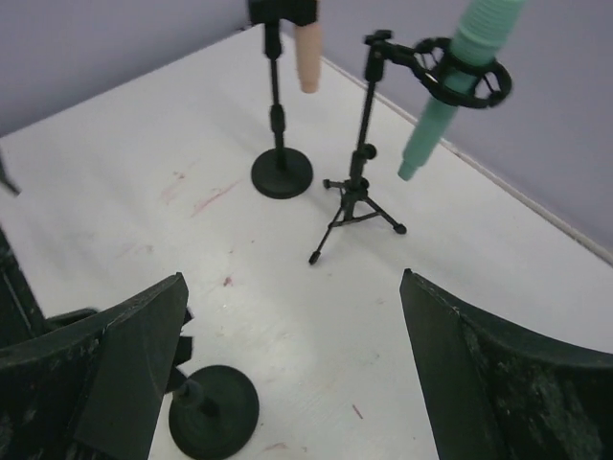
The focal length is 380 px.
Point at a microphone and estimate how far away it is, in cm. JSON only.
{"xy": [307, 35], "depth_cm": 44.4}
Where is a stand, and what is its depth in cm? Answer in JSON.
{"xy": [282, 172], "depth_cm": 65.5}
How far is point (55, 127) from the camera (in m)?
0.737
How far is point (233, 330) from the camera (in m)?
0.524
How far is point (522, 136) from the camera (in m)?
0.607
